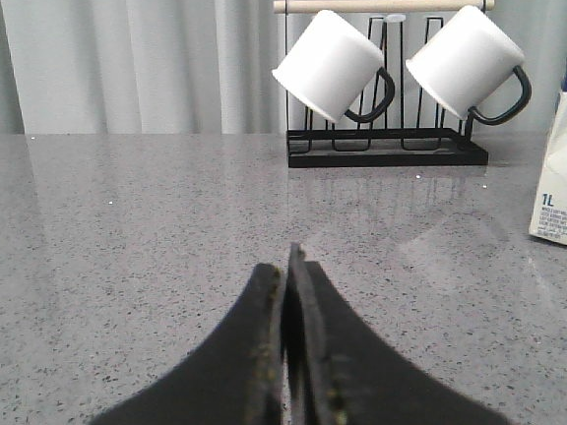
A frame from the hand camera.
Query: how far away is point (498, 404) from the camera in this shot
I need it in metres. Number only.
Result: 0.226
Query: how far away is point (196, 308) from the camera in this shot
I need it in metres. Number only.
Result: 0.297
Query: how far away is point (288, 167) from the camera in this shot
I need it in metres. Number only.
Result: 0.553
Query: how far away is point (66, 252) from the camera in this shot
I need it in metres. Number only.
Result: 0.367
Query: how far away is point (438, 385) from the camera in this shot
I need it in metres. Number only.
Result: 0.066
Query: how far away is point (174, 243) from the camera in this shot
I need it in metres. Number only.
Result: 0.378
